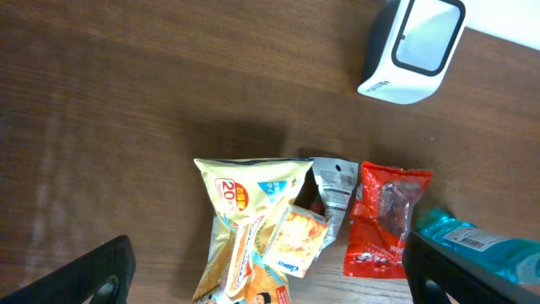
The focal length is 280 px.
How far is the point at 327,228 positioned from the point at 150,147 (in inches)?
9.00

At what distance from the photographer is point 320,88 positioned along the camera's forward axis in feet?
1.23

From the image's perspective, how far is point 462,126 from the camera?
42.3cm

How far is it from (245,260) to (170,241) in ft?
0.34

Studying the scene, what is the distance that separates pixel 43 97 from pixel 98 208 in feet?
0.46

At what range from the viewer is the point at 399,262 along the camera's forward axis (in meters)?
0.35

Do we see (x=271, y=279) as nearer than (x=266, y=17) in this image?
Yes

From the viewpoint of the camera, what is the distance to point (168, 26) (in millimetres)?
333

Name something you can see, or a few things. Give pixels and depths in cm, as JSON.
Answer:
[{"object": "small orange packet", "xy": [294, 241], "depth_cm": 31.0}, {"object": "white barcode scanner", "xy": [414, 46], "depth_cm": 32.1}, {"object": "yellow snack bag", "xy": [245, 210], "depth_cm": 27.4}]

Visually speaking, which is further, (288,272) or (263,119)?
(263,119)

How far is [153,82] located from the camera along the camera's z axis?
12.99 inches

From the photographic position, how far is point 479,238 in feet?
1.08

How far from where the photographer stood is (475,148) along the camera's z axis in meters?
0.43

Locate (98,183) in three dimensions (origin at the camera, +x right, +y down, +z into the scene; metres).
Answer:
(-0.201, 0.036, 0.317)

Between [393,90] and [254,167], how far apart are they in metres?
0.21

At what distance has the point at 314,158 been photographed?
353 mm

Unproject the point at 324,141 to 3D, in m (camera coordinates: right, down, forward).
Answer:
(0.073, -0.015, 0.375)

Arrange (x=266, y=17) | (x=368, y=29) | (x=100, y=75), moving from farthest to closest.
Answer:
(x=368, y=29) > (x=266, y=17) > (x=100, y=75)
